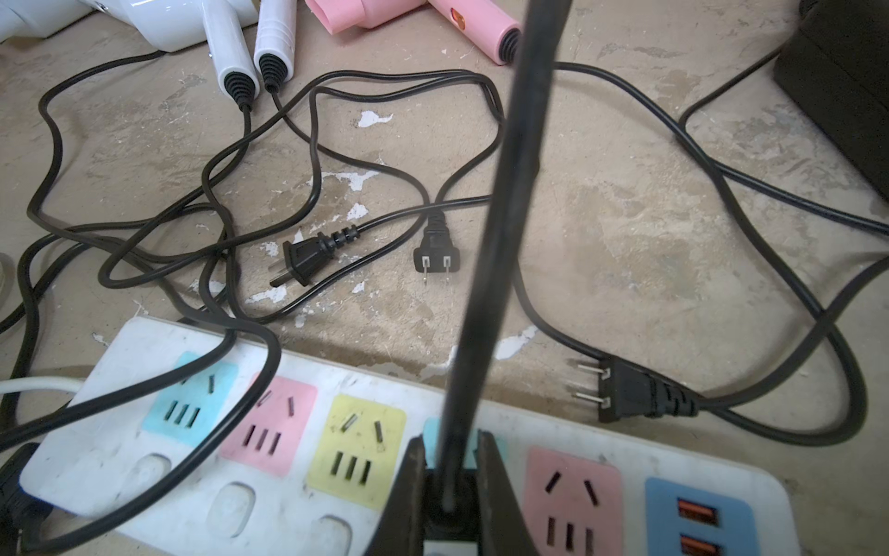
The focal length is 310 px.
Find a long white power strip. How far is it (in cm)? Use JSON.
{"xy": [288, 491], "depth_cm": 12.3}
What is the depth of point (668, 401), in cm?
14.1
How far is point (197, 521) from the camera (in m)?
0.121
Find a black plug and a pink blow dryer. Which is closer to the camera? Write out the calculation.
Black plug: at (436, 255), depth ≈ 18.5 cm
Pink blow dryer: at (483, 22), depth ≈ 27.7 cm
Compare the depths: 18.5 < 27.7
Closer: black plug
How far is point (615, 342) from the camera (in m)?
0.167
